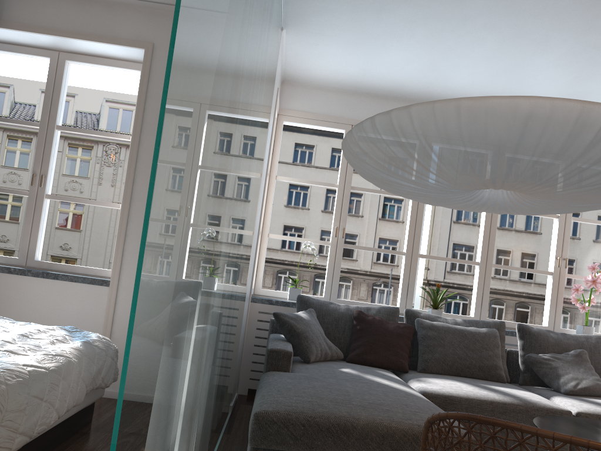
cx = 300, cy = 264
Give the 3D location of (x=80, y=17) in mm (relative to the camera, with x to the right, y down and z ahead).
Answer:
(-1585, -1773, 3733)

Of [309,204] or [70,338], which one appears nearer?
[70,338]

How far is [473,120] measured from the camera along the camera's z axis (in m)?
1.77

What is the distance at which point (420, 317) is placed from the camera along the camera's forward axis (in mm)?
4090

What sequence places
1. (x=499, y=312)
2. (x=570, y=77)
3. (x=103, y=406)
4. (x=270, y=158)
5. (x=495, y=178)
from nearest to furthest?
(x=495, y=178)
(x=103, y=406)
(x=570, y=77)
(x=270, y=158)
(x=499, y=312)

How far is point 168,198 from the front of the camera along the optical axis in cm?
96

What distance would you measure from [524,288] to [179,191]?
53770 mm

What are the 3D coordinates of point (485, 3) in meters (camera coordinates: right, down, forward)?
(1.12, -1.59, 3.15)

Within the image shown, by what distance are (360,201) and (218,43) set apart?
59.4 meters

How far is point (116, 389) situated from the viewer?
143 inches

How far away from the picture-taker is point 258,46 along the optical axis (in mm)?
2238

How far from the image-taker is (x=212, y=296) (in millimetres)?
1805

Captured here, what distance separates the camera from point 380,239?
58766mm

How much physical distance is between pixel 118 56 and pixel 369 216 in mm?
56433

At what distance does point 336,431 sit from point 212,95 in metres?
1.44

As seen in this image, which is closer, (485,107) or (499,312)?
(485,107)

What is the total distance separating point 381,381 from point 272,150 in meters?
2.42

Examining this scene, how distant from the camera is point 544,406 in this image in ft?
10.5

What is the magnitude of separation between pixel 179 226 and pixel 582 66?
3766 millimetres

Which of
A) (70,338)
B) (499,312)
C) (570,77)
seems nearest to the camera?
(70,338)

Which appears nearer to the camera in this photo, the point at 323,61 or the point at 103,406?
the point at 103,406

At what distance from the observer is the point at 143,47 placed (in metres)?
3.73

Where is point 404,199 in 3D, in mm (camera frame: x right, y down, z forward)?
(11678, -7238, 58181)
